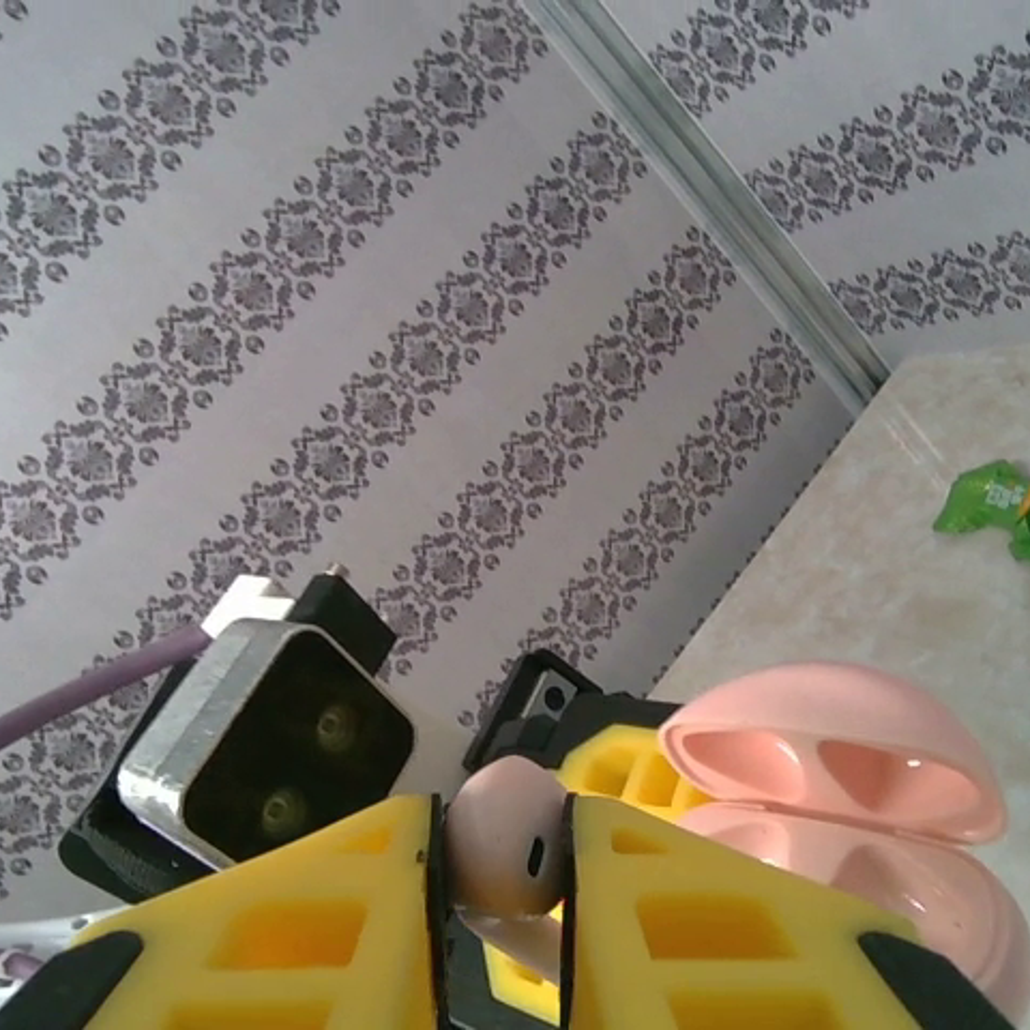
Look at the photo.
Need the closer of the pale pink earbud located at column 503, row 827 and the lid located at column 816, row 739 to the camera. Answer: pale pink earbud
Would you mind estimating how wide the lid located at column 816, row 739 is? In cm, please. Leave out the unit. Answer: 2.2
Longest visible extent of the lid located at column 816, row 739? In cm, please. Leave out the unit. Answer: 4.2
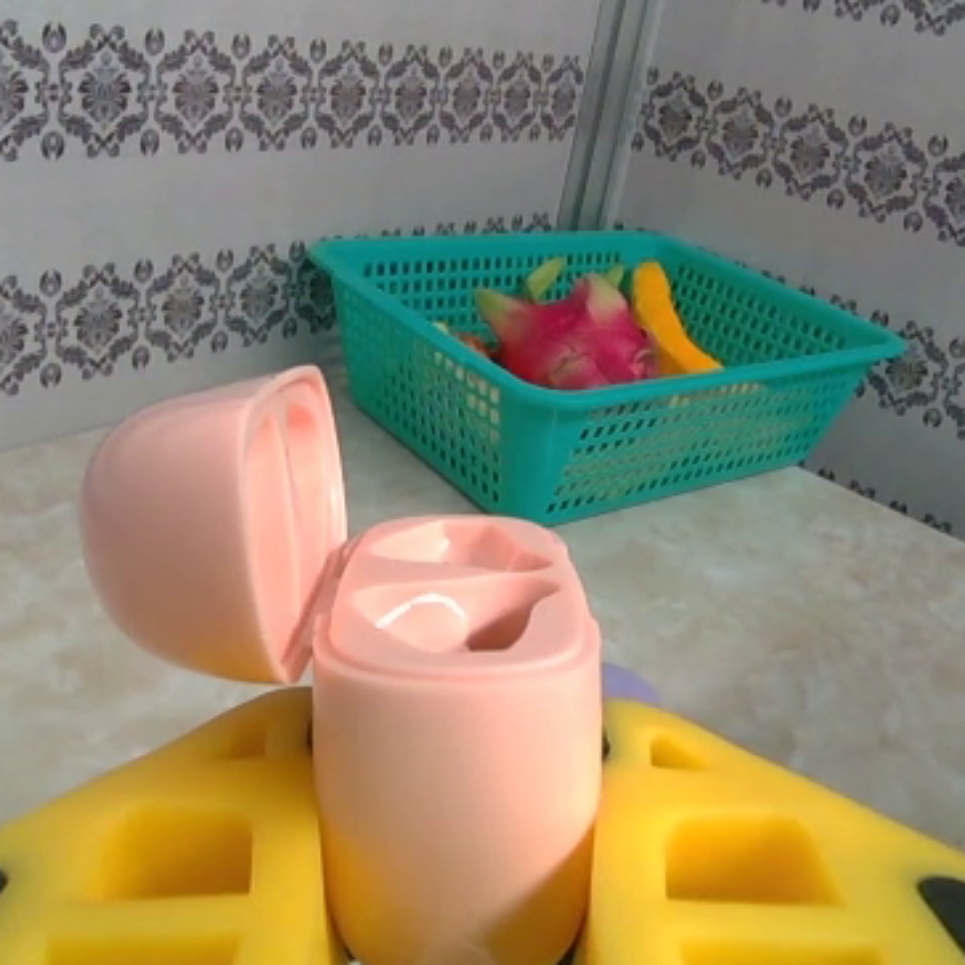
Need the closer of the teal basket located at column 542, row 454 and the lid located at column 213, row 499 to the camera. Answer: lid
